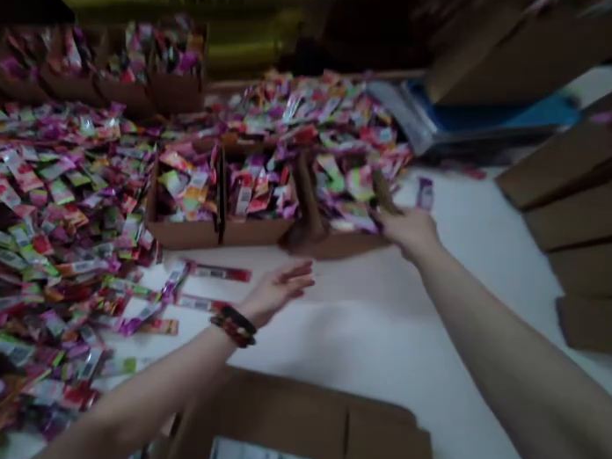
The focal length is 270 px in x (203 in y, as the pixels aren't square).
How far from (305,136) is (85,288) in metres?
0.605

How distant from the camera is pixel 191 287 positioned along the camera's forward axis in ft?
1.600

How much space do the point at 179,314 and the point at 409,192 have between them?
0.587m

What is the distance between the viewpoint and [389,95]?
2.436 ft

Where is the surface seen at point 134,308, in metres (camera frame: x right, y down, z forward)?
(-0.308, 0.198, 0.444)

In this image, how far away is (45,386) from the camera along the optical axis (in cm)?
33.7

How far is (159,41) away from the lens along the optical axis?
0.484 metres

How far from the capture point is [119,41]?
475mm

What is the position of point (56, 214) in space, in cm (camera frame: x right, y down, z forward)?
(-39.4, -3.0, 33.9)

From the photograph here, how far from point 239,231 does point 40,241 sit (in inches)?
13.74

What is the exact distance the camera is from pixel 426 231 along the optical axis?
15.70 inches

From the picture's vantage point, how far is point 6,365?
31.2 centimetres

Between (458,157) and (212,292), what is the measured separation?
0.677 m

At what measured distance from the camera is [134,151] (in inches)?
19.95

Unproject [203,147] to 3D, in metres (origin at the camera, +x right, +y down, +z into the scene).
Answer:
(-0.168, -0.185, 0.437)

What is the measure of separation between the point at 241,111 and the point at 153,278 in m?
0.606

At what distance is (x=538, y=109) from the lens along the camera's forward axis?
77.9cm
